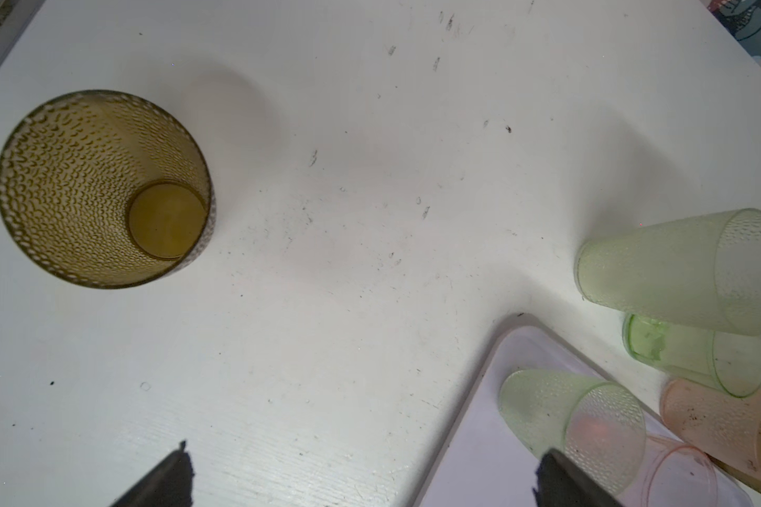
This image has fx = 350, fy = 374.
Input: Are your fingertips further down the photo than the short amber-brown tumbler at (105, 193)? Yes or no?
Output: yes
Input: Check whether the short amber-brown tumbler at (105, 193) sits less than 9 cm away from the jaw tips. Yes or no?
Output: no
